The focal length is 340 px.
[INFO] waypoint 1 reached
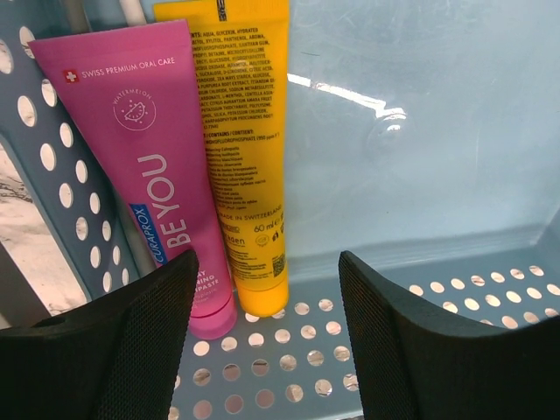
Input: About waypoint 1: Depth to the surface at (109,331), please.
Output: 7.6 cm
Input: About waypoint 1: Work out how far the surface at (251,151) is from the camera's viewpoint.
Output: 13.4 cm
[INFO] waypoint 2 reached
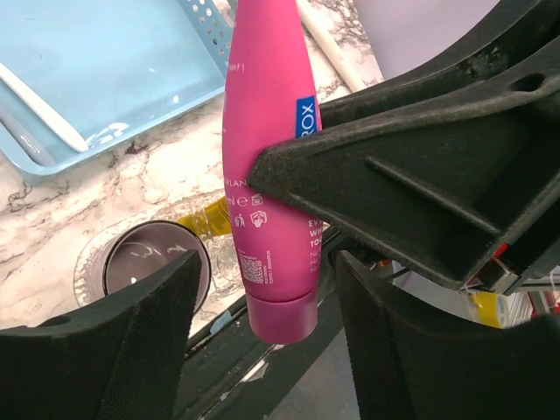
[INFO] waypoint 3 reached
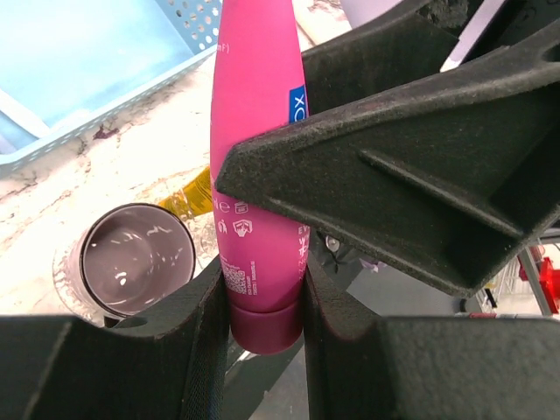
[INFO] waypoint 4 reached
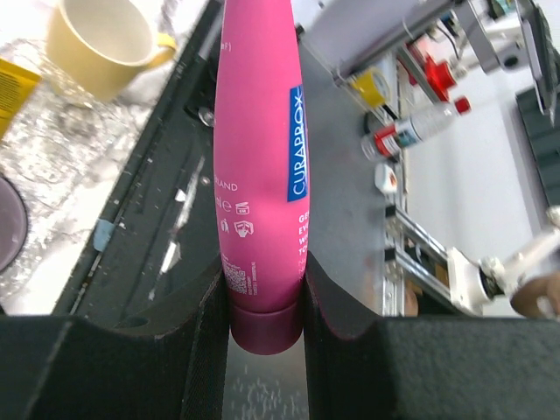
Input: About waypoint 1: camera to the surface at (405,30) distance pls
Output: 13.6 cm
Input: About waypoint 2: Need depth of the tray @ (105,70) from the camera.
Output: 35.9 cm
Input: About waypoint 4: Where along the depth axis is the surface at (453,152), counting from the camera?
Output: 246.4 cm
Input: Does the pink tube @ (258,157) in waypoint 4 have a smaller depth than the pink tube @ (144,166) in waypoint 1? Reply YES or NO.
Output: YES
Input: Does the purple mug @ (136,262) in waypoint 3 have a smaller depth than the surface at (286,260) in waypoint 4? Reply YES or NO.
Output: NO
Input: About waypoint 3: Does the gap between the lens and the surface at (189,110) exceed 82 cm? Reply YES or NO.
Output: NO
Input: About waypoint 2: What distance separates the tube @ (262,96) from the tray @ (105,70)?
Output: 34.2 cm
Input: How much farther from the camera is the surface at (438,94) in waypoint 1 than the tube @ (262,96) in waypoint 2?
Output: 6.2 cm
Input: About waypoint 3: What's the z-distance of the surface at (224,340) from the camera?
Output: 11.4 cm
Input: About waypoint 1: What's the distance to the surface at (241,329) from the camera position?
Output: 19.3 cm
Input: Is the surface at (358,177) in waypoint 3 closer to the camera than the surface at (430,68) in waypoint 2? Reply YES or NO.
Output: YES
